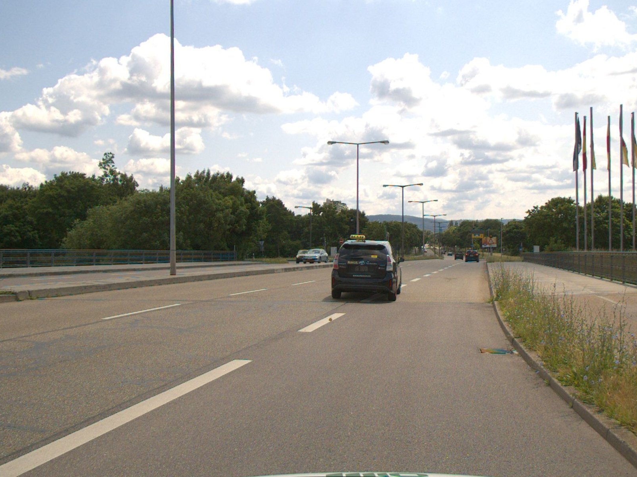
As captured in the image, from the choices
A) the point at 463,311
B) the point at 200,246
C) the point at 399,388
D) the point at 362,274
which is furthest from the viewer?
the point at 200,246

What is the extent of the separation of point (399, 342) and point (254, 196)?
65445 mm

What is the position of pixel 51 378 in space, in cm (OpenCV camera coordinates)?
(-291, 145, 713)

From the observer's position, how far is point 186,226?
62758mm

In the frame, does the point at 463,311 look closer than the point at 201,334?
No

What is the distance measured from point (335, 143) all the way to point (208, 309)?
45100 mm

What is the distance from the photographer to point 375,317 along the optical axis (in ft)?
44.2

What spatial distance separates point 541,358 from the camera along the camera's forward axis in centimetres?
784

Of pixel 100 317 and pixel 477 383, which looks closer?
pixel 477 383

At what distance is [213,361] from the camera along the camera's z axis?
827 cm

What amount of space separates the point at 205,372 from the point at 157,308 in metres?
6.70

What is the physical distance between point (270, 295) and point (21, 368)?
10.6 meters

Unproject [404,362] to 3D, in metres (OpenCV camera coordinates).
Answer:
(1.12, 1.54, 8.34)

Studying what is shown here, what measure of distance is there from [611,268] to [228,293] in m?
15.1

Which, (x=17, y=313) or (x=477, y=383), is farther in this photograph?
(x=17, y=313)

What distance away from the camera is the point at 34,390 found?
6.55 meters

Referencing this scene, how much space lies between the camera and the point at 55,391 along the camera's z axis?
6.44 meters

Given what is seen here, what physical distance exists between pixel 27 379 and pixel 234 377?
2.18 meters

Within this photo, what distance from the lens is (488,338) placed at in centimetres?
1065

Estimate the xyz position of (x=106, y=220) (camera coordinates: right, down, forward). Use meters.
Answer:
(-24.56, -2.03, 75.32)

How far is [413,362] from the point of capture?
8.49m

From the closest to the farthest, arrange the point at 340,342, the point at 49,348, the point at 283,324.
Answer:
the point at 49,348 < the point at 340,342 < the point at 283,324

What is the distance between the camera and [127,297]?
53.5 ft
